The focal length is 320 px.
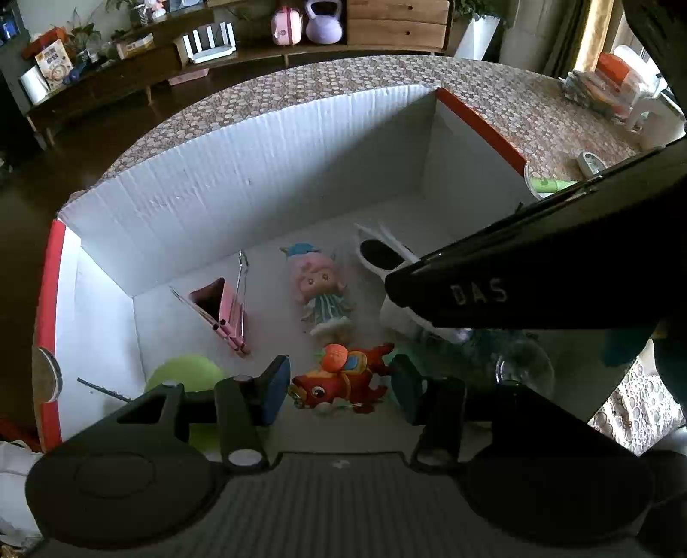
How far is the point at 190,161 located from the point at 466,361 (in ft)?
0.674

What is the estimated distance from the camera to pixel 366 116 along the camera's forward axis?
0.640 feet

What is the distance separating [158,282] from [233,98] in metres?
0.309

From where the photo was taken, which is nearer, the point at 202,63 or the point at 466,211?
the point at 466,211

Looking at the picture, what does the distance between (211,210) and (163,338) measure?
10.2cm

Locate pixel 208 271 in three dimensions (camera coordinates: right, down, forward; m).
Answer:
(-0.104, -0.011, 0.241)

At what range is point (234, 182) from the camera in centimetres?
19.6

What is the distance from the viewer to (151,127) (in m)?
1.238

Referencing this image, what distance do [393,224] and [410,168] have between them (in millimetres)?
50

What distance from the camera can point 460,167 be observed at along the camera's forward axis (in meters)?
0.209

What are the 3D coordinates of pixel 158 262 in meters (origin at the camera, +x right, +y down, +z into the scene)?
(-0.137, -0.017, 0.217)

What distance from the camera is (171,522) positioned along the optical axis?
38mm

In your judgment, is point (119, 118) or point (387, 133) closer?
point (387, 133)

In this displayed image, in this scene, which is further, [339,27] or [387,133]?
[339,27]

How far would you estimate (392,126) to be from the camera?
20.8cm

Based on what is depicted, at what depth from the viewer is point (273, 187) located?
0.700 feet

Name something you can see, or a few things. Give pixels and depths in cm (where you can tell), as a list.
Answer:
- pink binder clip (223, 309): 17.3 cm
- red fish toy (343, 379): 14.1 cm
- green ball (185, 378)
- small doll (320, 285): 20.3 cm

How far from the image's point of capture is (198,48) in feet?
4.063
